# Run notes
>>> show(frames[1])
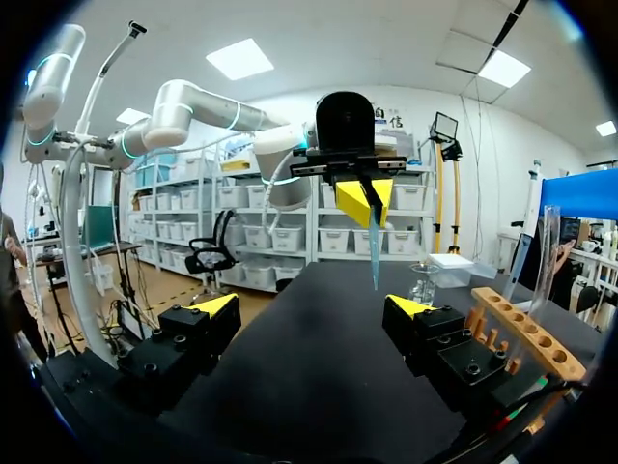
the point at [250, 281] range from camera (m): 2.08
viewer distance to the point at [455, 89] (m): 1.76
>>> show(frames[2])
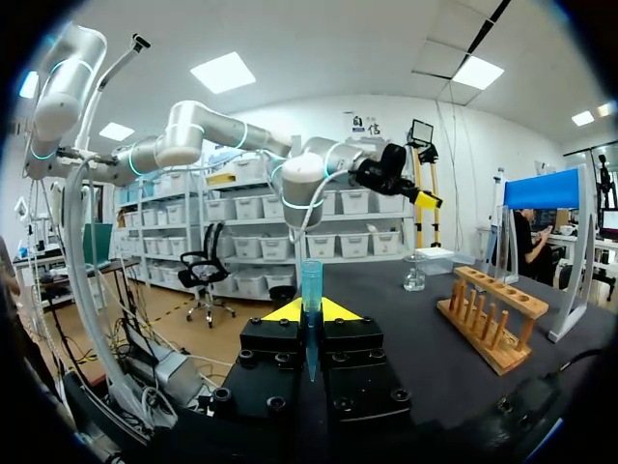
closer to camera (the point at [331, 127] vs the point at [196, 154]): point at [196, 154]
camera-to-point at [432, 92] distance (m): 2.04
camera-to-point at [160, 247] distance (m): 2.29
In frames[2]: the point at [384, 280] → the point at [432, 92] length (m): 2.89
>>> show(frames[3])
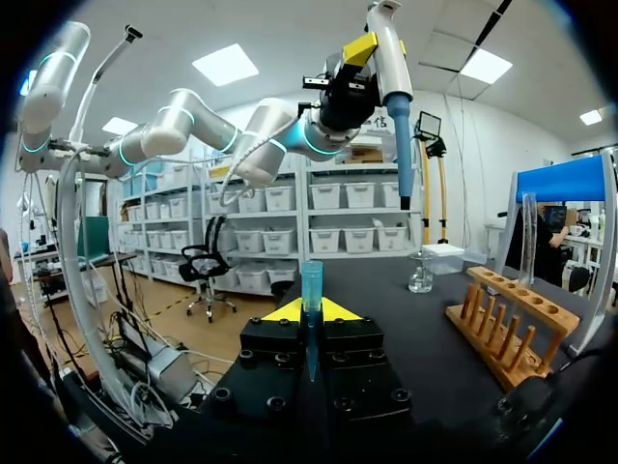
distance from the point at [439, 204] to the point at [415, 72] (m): 1.70
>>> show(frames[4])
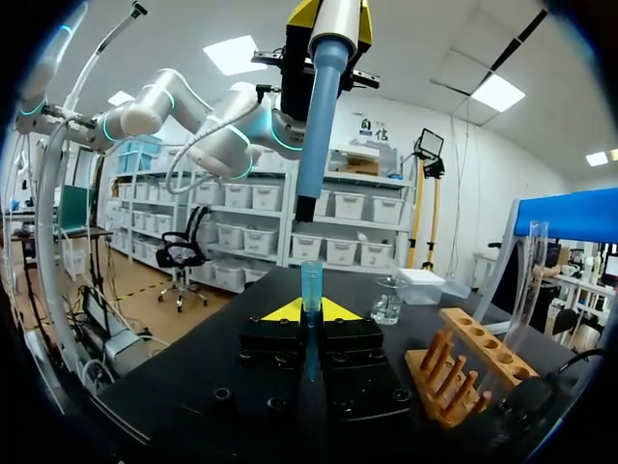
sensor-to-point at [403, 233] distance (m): 2.11
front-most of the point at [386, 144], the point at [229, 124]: point at [229, 124]
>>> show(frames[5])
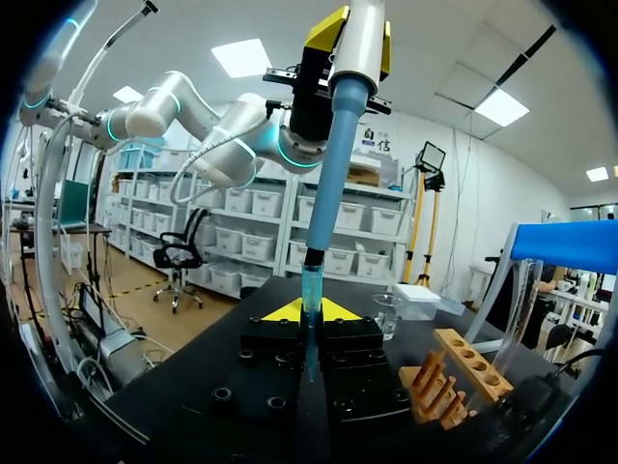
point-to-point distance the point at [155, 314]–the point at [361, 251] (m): 1.95
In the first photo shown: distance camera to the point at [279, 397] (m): 0.16
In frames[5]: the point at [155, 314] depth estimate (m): 1.24
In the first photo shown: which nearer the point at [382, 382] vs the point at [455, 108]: point at [382, 382]
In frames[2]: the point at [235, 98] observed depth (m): 2.28
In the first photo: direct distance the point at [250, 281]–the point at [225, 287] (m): 0.47
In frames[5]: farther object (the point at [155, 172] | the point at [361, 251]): point at [155, 172]
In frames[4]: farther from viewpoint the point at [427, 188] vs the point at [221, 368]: point at [427, 188]
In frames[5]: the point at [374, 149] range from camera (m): 2.32
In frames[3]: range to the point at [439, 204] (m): 2.15
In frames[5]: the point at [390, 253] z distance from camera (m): 2.17
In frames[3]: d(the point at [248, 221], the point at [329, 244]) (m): 1.12
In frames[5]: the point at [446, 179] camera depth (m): 2.20
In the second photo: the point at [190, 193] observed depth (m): 2.24
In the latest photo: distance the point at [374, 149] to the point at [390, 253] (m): 1.27
